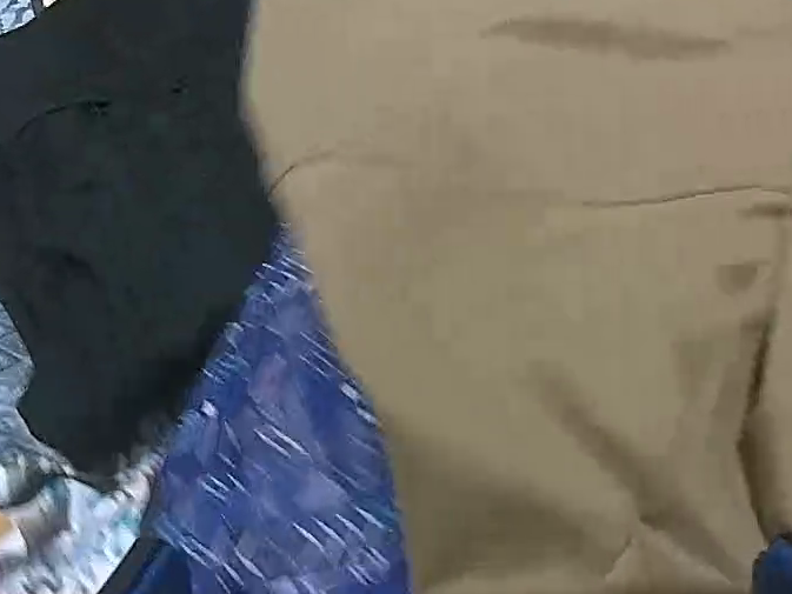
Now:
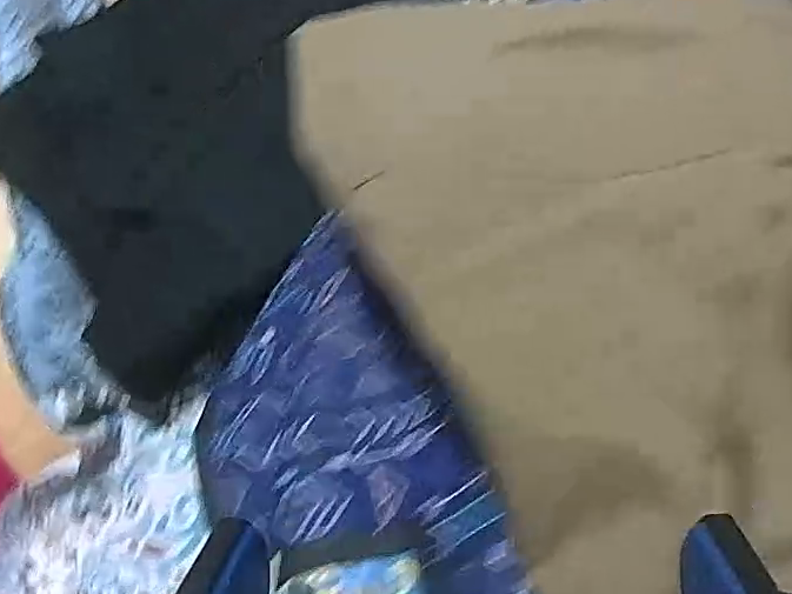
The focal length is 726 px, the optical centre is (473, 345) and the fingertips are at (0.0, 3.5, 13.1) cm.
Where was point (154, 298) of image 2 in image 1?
[95, 352]
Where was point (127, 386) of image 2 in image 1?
[70, 454]
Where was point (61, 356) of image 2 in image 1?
[0, 421]
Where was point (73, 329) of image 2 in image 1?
[11, 391]
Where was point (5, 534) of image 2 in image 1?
out of view
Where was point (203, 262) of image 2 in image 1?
[144, 312]
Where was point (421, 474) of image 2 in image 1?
out of view
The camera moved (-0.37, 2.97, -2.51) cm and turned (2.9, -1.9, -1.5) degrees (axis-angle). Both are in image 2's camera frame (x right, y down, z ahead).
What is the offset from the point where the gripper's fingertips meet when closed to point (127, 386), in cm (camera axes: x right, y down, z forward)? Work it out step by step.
Match in image 1: (70, 454)
Lens distortion: too large to triangulate
Depth by eye ~ 25.3 cm
Right of the camera ~ -13.2 cm
Down from the camera ~ 1.5 cm
Offset = (right, down, depth) - fingertips = (-13.2, 1.5, 25.3) - (0.0, 3.5, 13.1) = (-13.2, -2.0, 12.2) cm
Is that point where the fingertips would close? no
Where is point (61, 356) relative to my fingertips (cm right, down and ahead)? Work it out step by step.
Match in image 1: (0, 421)
Lens distortion: too large to triangulate
Depth by eye ~ 25.1 cm
Right of the camera ~ -16.1 cm
Down from the camera ~ 0.4 cm
Offset = (right, down, depth) - fingertips = (-16.1, 0.4, 25.1) - (0.0, 3.5, 13.1) = (-16.1, -3.1, 12.0) cm
Is that point where the fingertips would close? no
